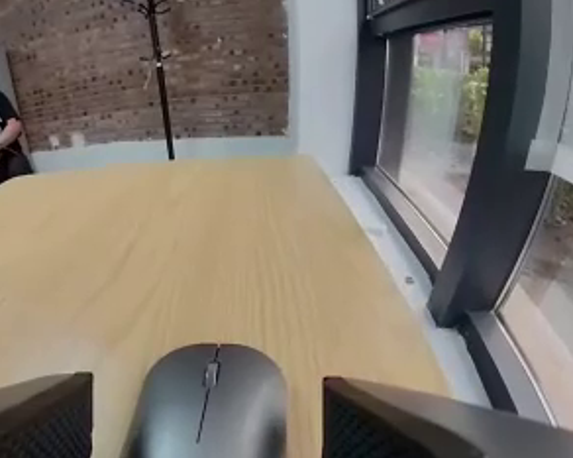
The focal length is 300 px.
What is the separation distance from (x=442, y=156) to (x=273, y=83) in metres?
1.66

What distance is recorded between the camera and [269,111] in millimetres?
2359

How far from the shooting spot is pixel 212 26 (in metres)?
2.00

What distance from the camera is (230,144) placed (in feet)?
8.12

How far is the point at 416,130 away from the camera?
1.19m

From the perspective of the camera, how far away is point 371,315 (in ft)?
0.58

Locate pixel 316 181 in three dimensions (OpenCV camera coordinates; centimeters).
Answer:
(3.9, -5.9, 37.6)

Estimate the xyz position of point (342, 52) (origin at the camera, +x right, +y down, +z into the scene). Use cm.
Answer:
(26.7, -74.6, 119.7)

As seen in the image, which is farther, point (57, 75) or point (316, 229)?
point (57, 75)

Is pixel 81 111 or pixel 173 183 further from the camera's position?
pixel 81 111

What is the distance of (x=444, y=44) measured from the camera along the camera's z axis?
89.8cm

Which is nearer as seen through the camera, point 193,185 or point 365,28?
point 193,185

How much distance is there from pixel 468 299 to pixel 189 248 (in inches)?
23.75

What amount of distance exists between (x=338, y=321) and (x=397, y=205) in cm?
95.2

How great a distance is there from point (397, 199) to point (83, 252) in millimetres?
1064

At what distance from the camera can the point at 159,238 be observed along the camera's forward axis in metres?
0.24

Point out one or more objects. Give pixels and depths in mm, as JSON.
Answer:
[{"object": "coat stand", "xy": [154, 34], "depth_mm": 1750}]

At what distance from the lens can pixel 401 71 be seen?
1206mm
